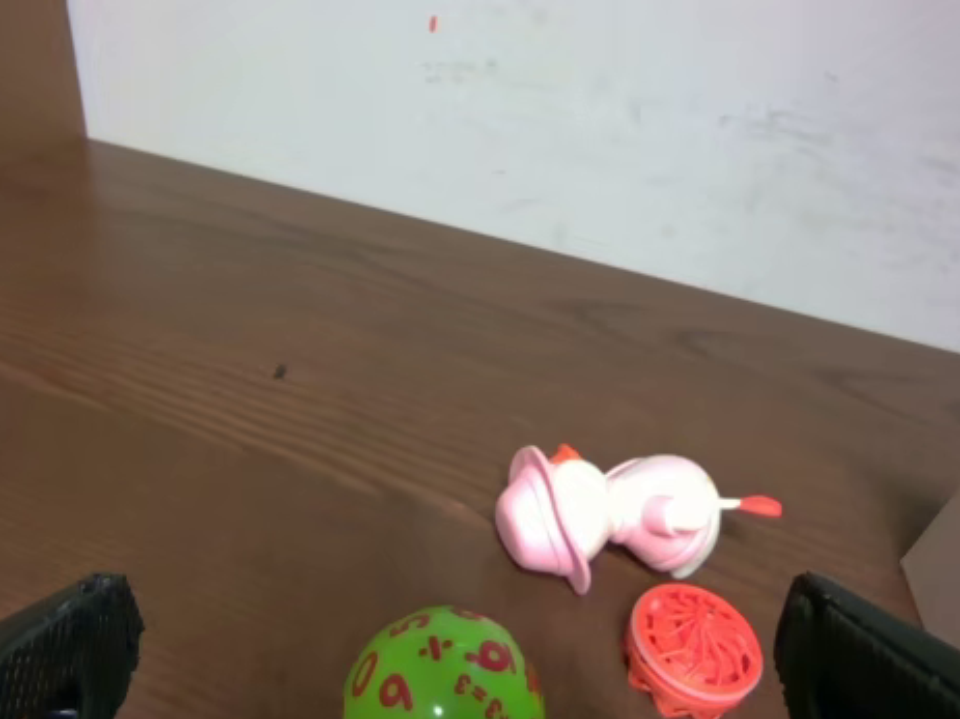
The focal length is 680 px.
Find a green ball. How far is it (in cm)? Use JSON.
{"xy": [444, 691], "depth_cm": 19.2}
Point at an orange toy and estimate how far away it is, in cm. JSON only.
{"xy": [693, 645], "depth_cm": 26.5}
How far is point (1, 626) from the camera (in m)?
0.07
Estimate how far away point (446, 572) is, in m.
0.31
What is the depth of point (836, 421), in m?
0.45
